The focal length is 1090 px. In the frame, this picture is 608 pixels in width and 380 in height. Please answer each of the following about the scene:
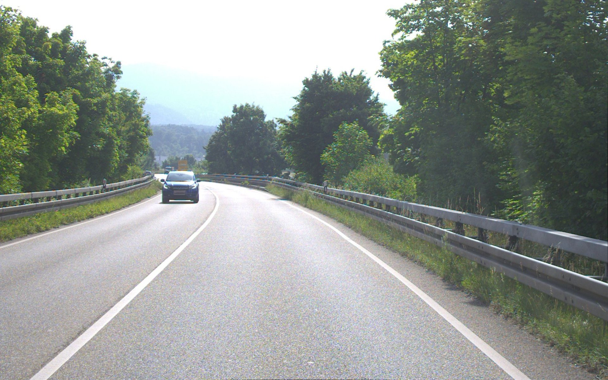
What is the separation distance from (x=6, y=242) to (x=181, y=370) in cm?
1456

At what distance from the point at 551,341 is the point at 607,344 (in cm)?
85

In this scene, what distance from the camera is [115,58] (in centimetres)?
6136

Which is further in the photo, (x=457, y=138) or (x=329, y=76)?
(x=329, y=76)

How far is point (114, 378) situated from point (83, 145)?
126ft

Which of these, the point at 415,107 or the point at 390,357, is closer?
the point at 390,357

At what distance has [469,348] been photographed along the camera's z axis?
10119 mm

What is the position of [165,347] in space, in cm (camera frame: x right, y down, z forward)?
(-128, 150, 1014)

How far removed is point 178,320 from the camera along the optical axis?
1190cm

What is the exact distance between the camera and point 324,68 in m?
68.7

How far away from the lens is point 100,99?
50827 mm

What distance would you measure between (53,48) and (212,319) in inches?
1438

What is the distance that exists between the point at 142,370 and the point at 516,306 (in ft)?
15.3

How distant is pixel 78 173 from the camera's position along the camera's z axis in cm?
4893

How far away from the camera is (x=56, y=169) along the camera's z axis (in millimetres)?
40946

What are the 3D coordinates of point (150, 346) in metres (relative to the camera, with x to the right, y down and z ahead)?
(-1.41, 1.49, 10.13)

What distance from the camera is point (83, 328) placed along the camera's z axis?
448 inches

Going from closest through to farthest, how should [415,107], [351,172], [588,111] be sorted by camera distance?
1. [588,111]
2. [415,107]
3. [351,172]

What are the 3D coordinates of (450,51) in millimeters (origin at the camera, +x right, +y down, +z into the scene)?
(4042, -3636, 29520)

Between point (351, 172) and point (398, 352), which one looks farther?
point (351, 172)

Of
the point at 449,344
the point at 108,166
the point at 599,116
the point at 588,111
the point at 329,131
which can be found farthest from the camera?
the point at 329,131

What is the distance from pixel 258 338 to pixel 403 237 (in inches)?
500

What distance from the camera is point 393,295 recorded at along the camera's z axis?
1432 centimetres
